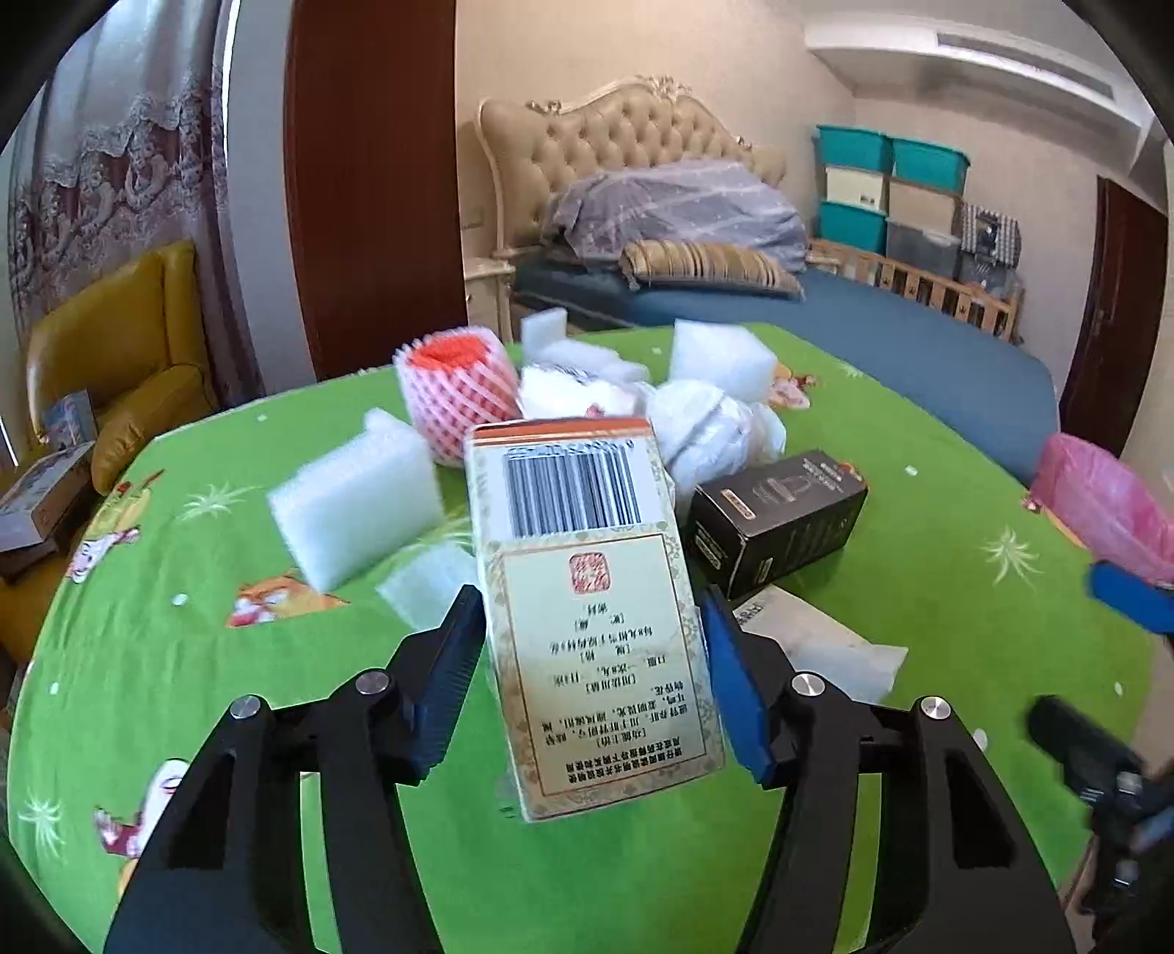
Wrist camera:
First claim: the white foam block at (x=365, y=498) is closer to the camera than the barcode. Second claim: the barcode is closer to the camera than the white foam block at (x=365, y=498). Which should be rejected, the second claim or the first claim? the first claim
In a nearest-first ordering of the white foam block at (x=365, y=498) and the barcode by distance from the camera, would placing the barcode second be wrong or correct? wrong
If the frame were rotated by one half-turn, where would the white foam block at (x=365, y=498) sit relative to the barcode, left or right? right
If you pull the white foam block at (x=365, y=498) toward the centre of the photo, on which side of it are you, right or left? right
